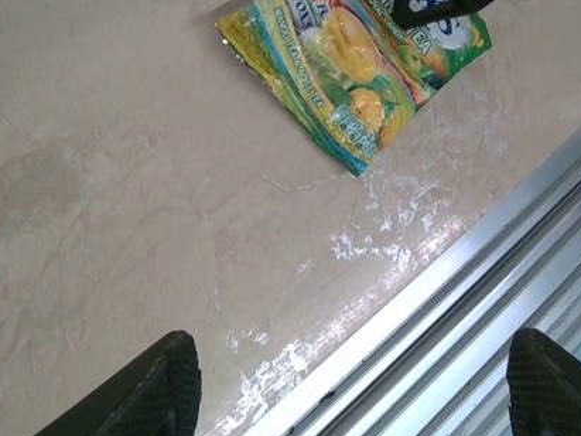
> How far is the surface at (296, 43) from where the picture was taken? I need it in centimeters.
The surface at (296, 43) sits about 34.6 cm away.
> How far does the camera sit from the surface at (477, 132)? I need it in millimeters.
Looks like 410 mm.
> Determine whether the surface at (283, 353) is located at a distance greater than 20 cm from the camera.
yes
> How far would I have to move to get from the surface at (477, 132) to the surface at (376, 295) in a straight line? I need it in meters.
Best guess: 0.147 m.
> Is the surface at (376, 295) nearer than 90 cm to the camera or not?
yes
